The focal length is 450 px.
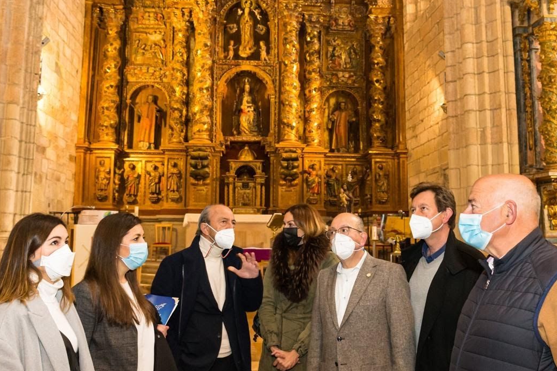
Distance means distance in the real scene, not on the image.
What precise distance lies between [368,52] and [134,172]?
26.9 ft

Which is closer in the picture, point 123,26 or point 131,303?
point 131,303

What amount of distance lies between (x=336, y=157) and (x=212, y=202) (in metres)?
4.03

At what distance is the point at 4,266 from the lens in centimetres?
194

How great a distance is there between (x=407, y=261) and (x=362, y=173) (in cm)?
1118

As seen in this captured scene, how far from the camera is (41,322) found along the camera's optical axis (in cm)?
185

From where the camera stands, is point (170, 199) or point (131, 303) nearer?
point (131, 303)

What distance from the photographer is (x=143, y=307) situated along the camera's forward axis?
97.3 inches

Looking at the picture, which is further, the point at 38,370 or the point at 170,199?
the point at 170,199

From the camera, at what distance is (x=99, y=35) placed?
1380 cm

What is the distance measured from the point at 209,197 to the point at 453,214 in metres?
11.0

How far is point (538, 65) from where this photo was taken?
292 inches

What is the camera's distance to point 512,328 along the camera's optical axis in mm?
1540

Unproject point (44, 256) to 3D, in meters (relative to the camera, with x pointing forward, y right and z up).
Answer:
(2.00, -1.02, -0.32)

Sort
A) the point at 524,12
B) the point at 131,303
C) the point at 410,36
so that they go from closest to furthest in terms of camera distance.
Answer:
the point at 131,303 → the point at 524,12 → the point at 410,36

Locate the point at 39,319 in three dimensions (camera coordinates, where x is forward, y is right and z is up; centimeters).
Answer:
(185, -97, -55)

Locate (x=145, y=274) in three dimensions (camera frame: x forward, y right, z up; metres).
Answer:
(9.46, -2.77, -1.88)

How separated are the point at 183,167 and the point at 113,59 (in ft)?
12.4

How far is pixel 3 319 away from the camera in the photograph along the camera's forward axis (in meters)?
1.79

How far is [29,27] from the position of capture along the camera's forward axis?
8022 mm

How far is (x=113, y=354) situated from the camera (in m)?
2.28

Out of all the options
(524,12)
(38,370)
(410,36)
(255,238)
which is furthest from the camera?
(410,36)

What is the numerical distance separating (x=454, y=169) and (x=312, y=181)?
20.2 ft
